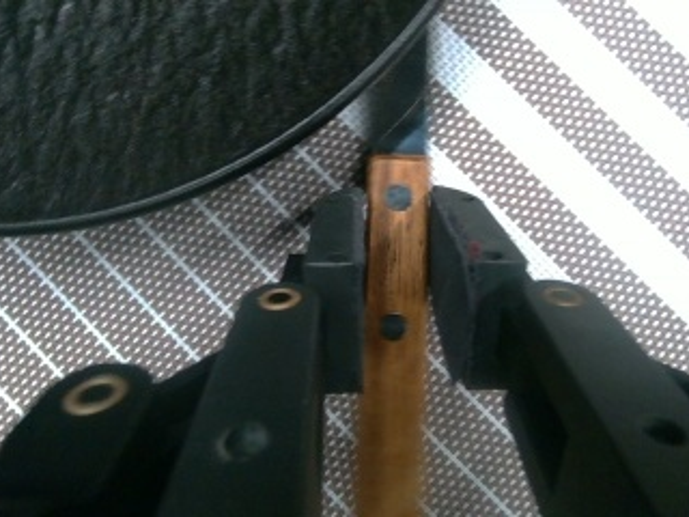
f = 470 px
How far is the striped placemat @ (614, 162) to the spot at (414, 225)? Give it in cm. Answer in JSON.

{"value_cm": 6.2}

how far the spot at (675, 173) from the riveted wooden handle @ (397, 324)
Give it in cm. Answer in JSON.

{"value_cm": 8.8}

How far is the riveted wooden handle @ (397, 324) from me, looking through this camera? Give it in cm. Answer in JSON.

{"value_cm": 10.5}

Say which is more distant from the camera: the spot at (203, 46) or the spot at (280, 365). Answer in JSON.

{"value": "spot at (203, 46)"}

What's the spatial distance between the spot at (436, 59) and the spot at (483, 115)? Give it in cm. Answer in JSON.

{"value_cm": 2.0}

